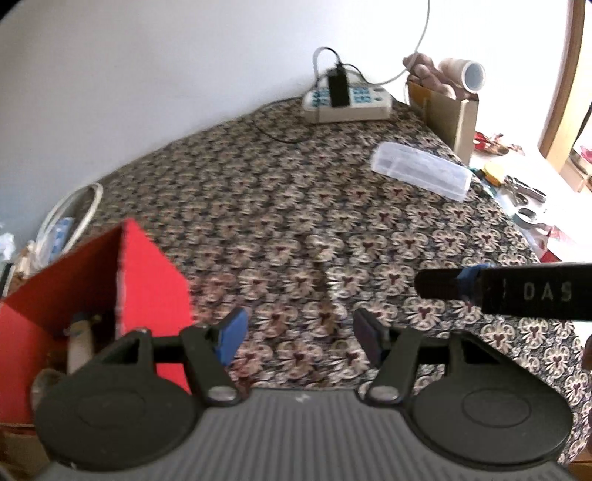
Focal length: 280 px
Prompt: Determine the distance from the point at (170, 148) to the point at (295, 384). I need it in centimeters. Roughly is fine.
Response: 56 cm

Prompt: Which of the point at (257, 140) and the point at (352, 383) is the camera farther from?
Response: the point at (257, 140)

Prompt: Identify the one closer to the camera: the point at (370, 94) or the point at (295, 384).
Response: the point at (295, 384)

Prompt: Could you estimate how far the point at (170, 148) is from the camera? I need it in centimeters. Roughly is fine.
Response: 55 cm

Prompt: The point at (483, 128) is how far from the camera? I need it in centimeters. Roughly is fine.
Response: 57 cm

